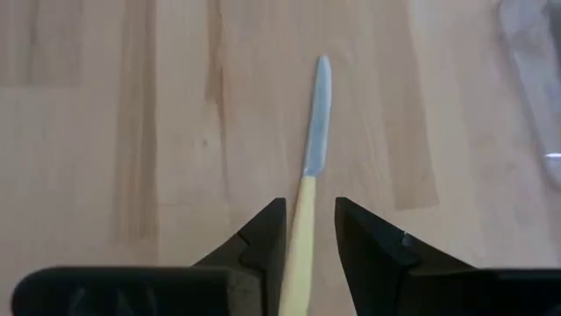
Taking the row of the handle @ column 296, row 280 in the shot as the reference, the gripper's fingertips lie above it.
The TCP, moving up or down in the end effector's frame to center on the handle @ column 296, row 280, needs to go 4.0 inches down.
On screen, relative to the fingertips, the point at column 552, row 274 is lower.
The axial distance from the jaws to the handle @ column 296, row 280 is 2.8 inches.
